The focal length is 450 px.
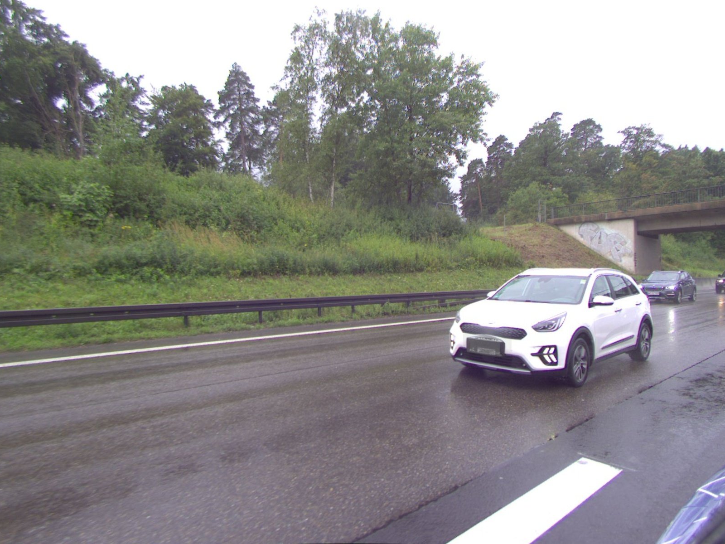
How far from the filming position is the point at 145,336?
383 inches

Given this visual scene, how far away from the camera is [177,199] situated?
55.9 feet

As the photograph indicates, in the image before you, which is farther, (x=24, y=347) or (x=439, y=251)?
(x=439, y=251)

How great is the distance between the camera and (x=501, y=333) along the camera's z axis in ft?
20.3

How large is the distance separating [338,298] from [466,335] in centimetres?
742

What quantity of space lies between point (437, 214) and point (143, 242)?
55.1 ft

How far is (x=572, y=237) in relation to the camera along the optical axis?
36.6m

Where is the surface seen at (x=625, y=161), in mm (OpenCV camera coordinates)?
(46545, -18868, 80731)

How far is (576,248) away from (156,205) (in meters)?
30.0

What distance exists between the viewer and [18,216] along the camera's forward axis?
42.7 ft

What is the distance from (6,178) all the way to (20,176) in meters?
0.41

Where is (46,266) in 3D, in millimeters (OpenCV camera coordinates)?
(-8060, -125, 11279)

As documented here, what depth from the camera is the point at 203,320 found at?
11.4 metres

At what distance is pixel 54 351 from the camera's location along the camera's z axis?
8409 mm

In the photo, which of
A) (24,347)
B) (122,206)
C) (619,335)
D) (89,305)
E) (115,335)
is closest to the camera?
(619,335)

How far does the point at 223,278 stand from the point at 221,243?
4.98 ft

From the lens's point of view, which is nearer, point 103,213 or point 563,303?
point 563,303

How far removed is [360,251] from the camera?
19.2m

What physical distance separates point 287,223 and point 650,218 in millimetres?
30578

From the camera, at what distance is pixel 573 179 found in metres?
66.1

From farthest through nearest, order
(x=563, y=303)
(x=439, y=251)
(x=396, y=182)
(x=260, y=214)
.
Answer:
(x=396, y=182) → (x=439, y=251) → (x=260, y=214) → (x=563, y=303)

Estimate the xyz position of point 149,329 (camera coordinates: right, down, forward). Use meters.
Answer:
(-4.90, 1.27, 10.24)

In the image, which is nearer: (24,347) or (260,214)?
(24,347)
